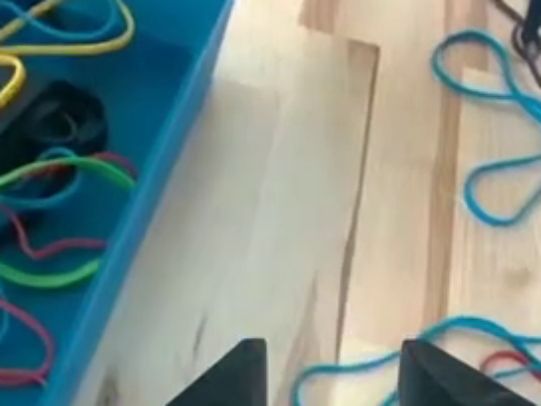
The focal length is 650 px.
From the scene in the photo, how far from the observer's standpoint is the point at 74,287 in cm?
24.9

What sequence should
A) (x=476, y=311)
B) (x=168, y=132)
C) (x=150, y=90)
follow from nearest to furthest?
(x=168, y=132)
(x=476, y=311)
(x=150, y=90)

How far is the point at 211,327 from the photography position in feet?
0.830

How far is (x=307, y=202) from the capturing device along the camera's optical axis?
11.23 inches

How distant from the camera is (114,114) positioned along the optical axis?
0.289m

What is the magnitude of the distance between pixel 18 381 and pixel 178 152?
10.7 cm

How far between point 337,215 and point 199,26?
0.348 feet

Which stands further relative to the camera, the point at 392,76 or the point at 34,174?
the point at 392,76

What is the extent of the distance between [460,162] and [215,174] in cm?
11.6

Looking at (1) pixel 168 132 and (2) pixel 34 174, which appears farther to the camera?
(2) pixel 34 174

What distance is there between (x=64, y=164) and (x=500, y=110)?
8.29 inches

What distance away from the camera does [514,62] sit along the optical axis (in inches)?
13.41

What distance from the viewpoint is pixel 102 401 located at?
0.234m

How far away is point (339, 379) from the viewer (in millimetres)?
250

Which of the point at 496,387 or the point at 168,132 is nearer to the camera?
the point at 496,387

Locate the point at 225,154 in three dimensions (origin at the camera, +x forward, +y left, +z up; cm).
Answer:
(29.1, 2.0, 2.1)

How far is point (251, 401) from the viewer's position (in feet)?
0.262

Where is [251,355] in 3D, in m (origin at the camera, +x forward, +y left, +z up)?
(0.096, 0.003, -0.023)

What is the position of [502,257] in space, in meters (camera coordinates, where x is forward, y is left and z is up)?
(0.285, -0.104, -0.025)

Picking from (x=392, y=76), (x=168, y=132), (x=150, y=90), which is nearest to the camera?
(x=168, y=132)

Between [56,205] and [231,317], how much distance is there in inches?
3.15

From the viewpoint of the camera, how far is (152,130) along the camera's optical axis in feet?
0.943

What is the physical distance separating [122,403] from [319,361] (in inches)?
3.04
